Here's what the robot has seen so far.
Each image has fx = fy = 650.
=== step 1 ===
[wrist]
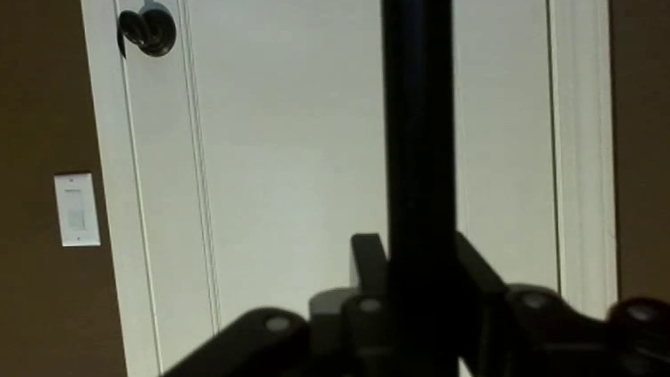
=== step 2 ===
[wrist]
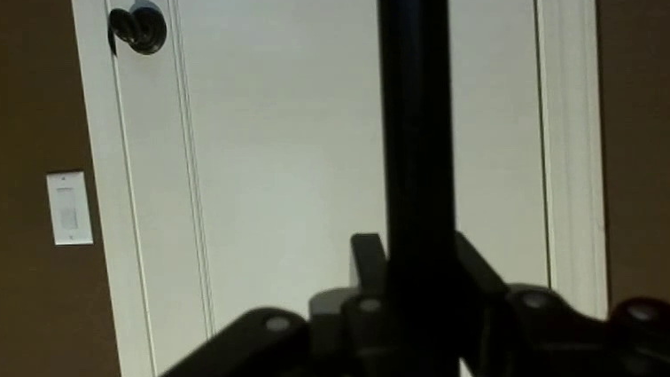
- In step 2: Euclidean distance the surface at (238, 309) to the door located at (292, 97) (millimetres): 322
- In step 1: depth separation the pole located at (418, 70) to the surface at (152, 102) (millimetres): 827
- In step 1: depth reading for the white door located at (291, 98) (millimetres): 889
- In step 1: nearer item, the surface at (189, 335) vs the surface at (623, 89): surface at (623, 89)
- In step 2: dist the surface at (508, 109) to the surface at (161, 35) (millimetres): 494
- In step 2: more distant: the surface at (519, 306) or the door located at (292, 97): door located at (292, 97)
